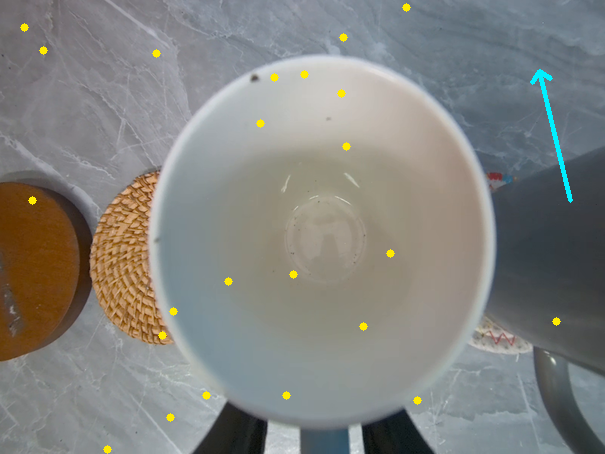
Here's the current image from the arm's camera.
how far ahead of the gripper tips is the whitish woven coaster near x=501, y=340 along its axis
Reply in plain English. Along where the gripper points, the separation between its tips and the whitish woven coaster near x=501, y=340 is 4.5 cm.
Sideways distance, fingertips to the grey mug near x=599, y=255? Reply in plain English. I need to move sideways to line up with the grey mug near x=599, y=255, and the move is 7.4 cm to the right.
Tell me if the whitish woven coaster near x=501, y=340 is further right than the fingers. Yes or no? Yes.
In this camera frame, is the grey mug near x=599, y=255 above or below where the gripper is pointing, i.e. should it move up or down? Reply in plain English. To face the grey mug near x=599, y=255 head-on, the arm should shift in its camera frame up.
